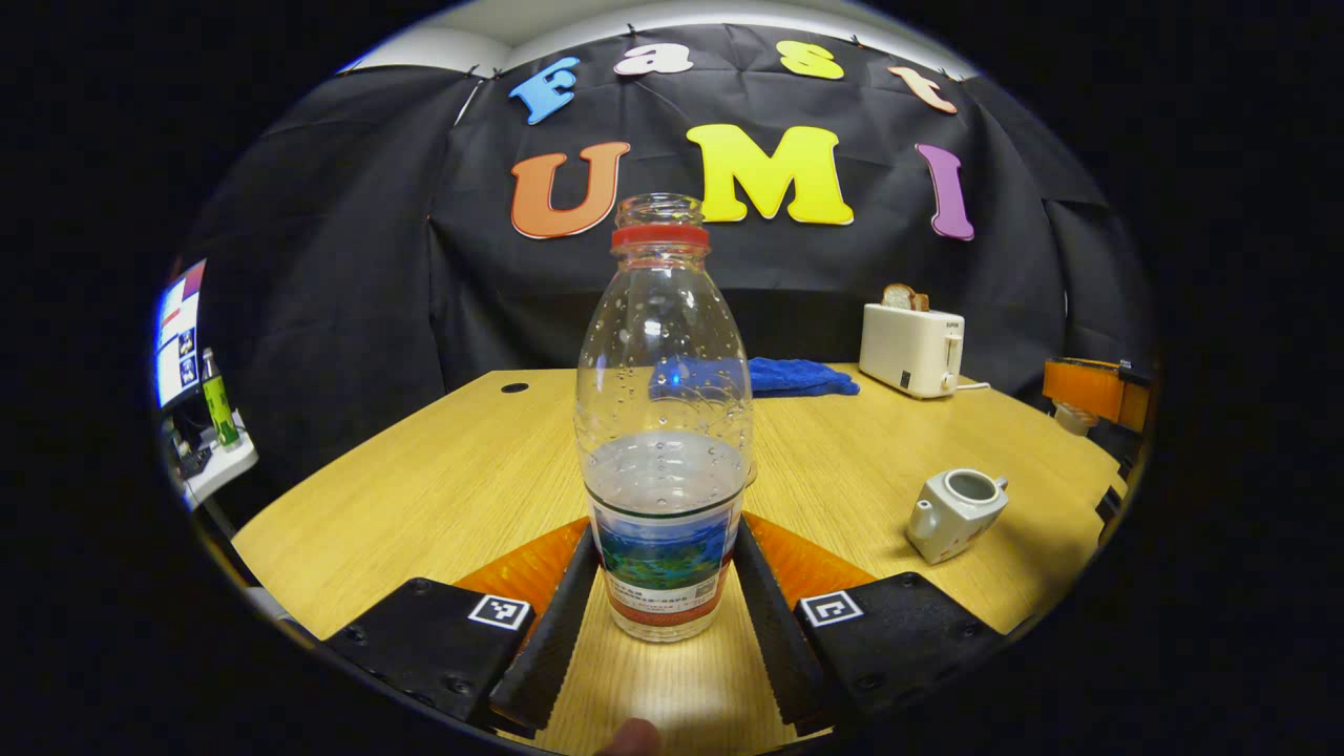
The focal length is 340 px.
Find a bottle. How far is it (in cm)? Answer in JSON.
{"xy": [665, 379], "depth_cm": 8.7}
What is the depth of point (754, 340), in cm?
62.6
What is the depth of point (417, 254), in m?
0.58
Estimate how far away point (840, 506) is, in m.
0.22
